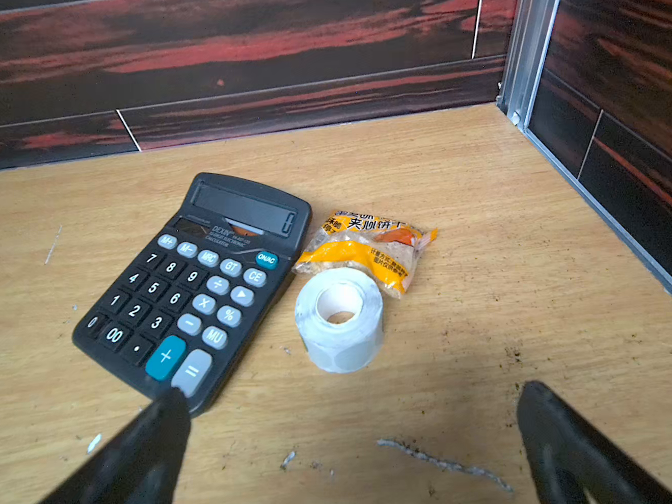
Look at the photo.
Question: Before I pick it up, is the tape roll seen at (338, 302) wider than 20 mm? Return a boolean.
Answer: true

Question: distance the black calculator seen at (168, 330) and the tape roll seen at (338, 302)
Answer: I get 109 mm.

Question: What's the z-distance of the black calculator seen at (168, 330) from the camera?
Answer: The camera is 215 mm from the black calculator seen at (168, 330).

